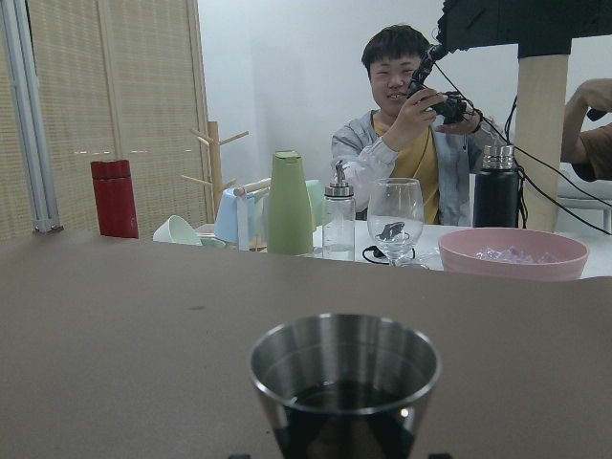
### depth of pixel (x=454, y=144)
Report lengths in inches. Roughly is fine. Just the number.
51

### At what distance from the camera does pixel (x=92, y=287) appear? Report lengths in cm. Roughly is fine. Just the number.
50

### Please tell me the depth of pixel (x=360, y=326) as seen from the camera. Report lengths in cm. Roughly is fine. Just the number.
13

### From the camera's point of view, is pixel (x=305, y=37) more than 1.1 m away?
yes

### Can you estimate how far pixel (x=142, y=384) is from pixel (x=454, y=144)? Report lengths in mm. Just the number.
1197

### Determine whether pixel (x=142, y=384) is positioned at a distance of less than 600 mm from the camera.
yes

